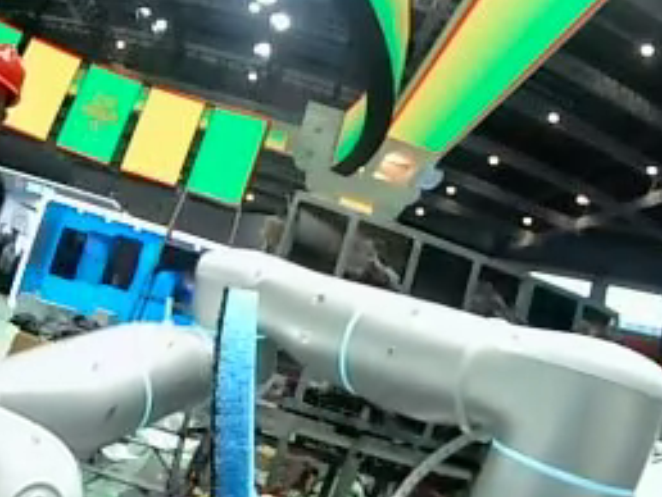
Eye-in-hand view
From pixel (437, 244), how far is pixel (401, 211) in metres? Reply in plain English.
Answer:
Somewhere around 5.25 m.
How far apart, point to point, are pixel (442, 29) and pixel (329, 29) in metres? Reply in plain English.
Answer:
I'd say 1.43 m.
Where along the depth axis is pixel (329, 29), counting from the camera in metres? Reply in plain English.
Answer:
Looks like 6.22 m.
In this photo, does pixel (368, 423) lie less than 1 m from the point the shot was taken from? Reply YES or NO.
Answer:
NO
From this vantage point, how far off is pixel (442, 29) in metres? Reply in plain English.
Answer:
About 5.51 m from the camera.
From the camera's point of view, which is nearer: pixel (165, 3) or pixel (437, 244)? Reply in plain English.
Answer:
Pretty sure it's pixel (437, 244).
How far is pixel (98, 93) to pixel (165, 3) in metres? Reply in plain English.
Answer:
I get 1.53 m.
